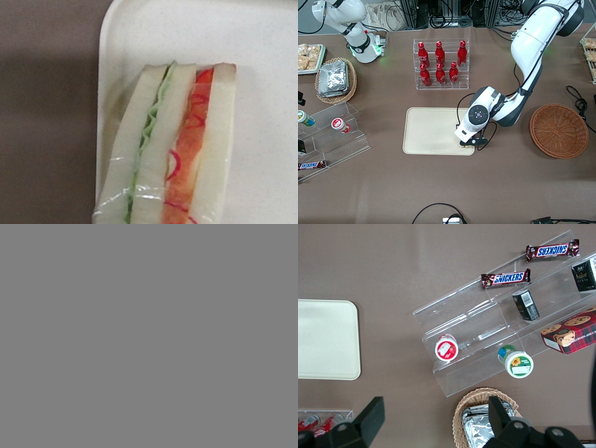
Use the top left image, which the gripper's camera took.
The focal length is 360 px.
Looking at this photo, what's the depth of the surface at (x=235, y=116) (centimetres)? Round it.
19 centimetres

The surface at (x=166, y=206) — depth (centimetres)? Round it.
13 centimetres

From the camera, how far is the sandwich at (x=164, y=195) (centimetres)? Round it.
13 centimetres

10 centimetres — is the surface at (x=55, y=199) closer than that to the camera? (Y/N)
N

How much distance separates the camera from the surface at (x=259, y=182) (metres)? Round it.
0.20 metres

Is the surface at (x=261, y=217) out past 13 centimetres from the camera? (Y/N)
Y

